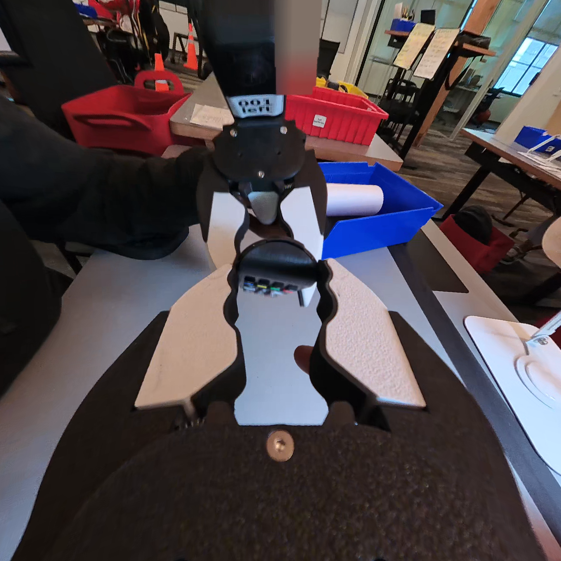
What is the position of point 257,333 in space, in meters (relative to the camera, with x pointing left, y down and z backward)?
(0.032, 0.075, -0.331)

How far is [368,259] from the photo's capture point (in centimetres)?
49.3

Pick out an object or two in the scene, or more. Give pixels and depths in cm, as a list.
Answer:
- white roll [352, 200]: 53.0 cm
- blue bin [394, 224]: 46.3 cm

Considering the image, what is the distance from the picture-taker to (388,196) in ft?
1.94

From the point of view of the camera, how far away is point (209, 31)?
109mm

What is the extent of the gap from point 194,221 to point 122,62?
14.798 ft

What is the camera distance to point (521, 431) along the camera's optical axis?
0.994 feet

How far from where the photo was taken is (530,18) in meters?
3.56

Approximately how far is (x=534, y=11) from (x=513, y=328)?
241.50 inches

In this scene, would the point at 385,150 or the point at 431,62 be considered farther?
the point at 431,62

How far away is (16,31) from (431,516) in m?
0.86

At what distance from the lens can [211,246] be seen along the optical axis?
0.585 feet

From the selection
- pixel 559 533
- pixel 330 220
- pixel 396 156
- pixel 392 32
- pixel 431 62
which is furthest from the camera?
pixel 392 32

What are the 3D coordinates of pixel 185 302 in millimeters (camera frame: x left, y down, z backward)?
(39, 9, -96)

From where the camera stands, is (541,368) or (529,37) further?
(529,37)

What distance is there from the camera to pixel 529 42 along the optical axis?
12.717 ft

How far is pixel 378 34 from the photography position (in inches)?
180.35

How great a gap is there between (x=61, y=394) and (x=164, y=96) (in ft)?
3.69
